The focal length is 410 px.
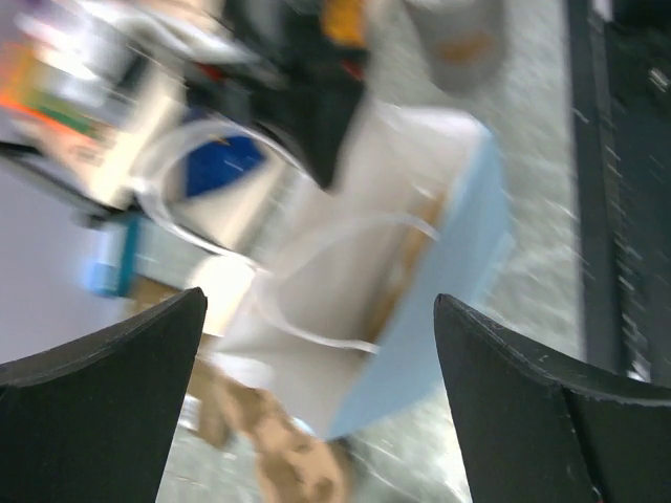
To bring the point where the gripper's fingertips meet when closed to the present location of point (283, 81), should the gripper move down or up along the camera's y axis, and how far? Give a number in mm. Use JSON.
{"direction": "up", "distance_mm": 107}

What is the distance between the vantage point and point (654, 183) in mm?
418

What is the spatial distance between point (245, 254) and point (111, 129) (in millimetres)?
251

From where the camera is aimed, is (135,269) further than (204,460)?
Yes

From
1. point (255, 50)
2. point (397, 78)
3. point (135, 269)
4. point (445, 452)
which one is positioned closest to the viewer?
point (255, 50)

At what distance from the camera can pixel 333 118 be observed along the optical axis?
0.249 meters

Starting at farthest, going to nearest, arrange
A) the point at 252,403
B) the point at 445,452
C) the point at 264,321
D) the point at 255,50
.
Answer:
the point at 252,403 → the point at 445,452 → the point at 264,321 → the point at 255,50

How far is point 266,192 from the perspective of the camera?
24.08 inches

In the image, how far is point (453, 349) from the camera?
0.125 metres

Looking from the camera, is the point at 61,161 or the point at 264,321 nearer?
the point at 264,321

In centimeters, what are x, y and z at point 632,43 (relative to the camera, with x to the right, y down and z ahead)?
(33.2, -23.4, 45.2)

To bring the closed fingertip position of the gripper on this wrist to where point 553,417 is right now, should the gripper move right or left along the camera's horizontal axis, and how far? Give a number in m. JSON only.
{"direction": "right", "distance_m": 0.043}

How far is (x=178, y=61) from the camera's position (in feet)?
0.656

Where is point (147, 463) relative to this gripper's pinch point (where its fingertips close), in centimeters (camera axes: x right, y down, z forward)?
(-4.3, 3.7, -4.3)

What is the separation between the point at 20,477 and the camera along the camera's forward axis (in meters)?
0.067

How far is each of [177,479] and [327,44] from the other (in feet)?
2.044

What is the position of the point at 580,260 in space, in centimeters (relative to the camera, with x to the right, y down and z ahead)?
(26.3, 0.7, 43.5)

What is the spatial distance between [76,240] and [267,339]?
1.757ft

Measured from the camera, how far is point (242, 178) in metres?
0.607

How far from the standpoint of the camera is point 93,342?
0.095 meters

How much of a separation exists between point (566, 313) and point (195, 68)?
0.418m

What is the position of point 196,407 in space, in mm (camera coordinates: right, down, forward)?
(-191, 213, 568)

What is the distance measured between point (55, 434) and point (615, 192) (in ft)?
1.681

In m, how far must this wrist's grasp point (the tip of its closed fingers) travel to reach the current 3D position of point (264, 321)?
0.179

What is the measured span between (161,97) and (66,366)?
1.382ft

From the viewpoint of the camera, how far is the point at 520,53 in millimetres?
509

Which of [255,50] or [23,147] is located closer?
[255,50]
